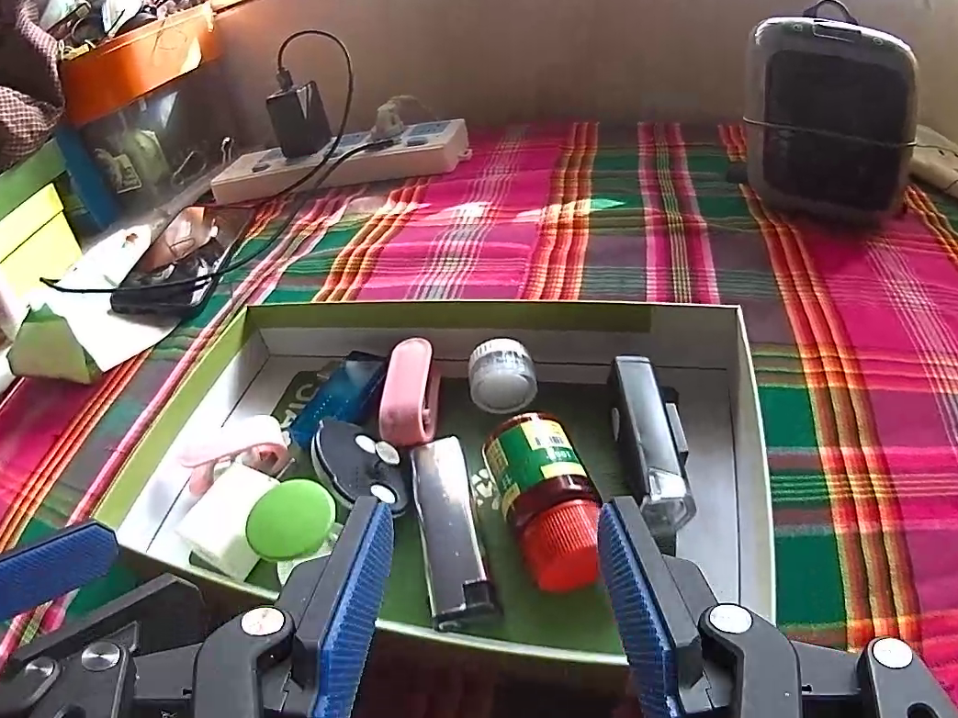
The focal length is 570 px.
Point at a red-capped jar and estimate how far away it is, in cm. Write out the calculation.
Location: (546, 493)
Edge pixels: (507, 520), (592, 482)
Apparent span = √((592 - 507)² + (520 - 482)²) = 93 px
Real span ≈ 2.9 cm
Distance from the camera = focal length × real span / apparent span = 570 × 2.9 / 93 = 17.8 cm
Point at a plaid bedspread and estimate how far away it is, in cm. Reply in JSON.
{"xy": [914, 514], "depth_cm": 16.6}
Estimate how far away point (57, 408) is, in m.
0.303
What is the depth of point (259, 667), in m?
0.069
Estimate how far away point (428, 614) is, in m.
0.176
